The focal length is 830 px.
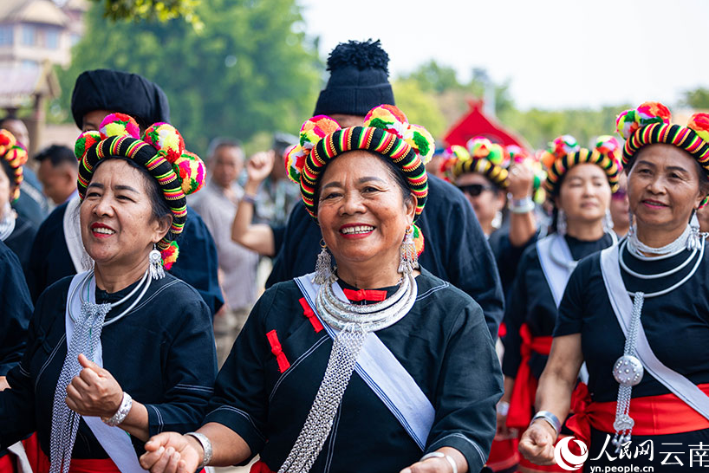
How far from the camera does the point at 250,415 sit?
2.69 meters

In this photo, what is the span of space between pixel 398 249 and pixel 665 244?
1326 millimetres

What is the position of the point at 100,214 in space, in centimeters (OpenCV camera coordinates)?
(-90, -8, 295)

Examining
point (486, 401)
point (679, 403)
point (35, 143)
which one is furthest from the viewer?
point (35, 143)

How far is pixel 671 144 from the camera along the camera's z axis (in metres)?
3.45

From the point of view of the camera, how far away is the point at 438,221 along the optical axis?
12.6 ft

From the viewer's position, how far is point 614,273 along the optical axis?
3.47 meters

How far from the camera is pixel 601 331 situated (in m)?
3.37

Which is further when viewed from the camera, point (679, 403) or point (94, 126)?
point (94, 126)

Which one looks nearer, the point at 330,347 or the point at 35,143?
the point at 330,347

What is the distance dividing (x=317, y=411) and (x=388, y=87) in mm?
1963

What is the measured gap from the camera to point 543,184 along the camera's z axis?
6.06 metres

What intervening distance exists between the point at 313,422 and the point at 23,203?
511 centimetres

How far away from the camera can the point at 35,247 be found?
13.7 feet

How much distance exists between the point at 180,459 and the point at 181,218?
1.09 meters

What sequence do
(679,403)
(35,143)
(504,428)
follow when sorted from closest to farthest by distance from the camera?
(679,403) → (504,428) → (35,143)

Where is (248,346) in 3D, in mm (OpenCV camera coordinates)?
(-350, 362, 2734)

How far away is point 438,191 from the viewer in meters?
3.88

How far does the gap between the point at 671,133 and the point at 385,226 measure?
1.48 m

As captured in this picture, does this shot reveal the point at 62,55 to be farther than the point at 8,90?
Yes

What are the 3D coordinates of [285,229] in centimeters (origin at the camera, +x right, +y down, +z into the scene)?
(-37, -4, 449)

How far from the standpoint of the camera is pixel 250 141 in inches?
1761

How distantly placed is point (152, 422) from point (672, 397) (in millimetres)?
1964
